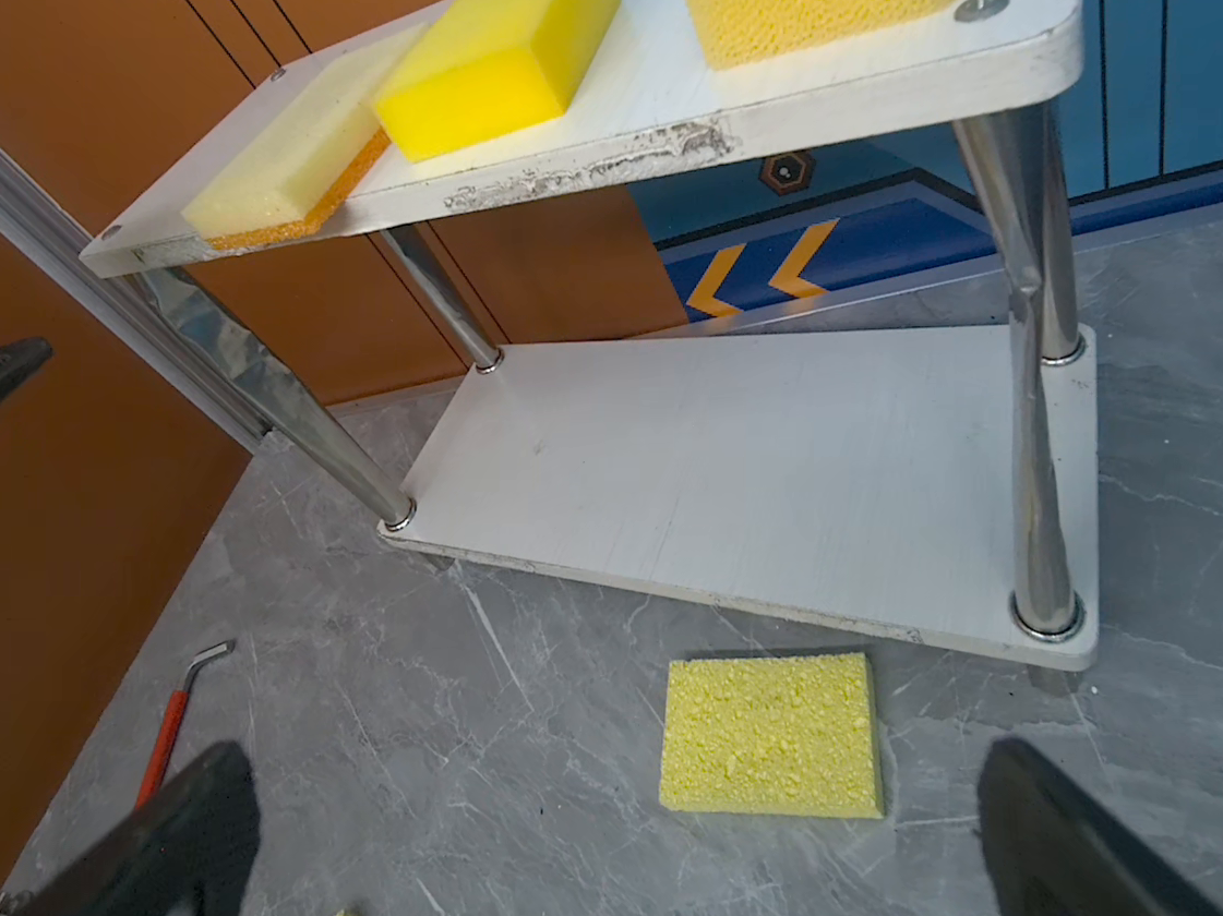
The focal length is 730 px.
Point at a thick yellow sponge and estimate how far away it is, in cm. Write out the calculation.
Position in the image: (766, 744)
Edge pixels: (664, 736), (875, 736)
Span in the image = 875 - 664 = 211 px
Actual span ≈ 12.2 cm
Depth = focal length * actual span / span in the image = 730 * 12.2 / 211 = 42.2 cm
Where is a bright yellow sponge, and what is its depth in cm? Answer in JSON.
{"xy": [490, 75], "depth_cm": 24.7}
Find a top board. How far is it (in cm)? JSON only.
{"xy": [657, 117], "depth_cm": 21.6}
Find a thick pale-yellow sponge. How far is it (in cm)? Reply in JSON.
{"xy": [308, 157], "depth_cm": 28.8}
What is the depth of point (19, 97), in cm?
70.6
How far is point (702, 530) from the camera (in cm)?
47.3
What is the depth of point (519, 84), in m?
0.245
